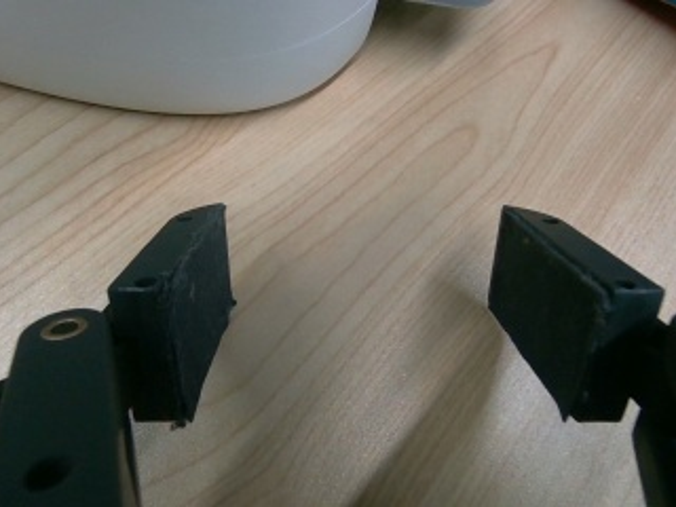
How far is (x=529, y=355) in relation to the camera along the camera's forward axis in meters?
0.085

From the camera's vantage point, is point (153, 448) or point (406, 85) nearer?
point (153, 448)

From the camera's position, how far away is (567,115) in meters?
0.139

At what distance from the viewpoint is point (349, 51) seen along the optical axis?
5.17 inches

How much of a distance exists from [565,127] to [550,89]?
0.60 inches

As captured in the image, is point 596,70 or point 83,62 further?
point 596,70

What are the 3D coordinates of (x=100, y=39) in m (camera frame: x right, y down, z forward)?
(-0.057, -0.051, 0.108)

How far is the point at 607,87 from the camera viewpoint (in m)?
0.145

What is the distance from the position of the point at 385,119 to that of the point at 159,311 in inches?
3.60

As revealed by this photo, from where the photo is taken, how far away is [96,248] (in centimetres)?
11.0

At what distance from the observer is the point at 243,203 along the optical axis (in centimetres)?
11.8

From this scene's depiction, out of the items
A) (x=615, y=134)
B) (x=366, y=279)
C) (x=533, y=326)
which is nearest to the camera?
(x=533, y=326)

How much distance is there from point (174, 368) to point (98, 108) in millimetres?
93

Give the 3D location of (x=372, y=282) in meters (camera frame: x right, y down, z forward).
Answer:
(0.008, 0.007, 0.111)

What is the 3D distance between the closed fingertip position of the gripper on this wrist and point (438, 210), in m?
0.028

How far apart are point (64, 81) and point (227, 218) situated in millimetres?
59

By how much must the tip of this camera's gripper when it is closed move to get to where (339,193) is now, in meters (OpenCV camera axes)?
(-0.003, -0.011, 0.013)

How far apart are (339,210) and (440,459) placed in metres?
0.063

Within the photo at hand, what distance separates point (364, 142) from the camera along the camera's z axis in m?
0.129

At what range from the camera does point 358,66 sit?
142mm

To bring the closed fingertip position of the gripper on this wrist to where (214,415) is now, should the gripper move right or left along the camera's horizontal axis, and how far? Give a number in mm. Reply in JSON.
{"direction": "left", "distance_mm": 29}

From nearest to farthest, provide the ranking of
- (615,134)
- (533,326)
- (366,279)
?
(533,326)
(366,279)
(615,134)

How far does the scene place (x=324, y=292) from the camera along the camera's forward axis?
10.9 centimetres

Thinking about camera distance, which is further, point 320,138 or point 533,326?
point 320,138

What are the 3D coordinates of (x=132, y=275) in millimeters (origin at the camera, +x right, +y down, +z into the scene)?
(-31, 3, 68)

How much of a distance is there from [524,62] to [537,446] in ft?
0.380

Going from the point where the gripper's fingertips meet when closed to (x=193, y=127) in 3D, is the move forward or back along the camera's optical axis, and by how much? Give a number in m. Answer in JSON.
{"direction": "forward", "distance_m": 0.020}
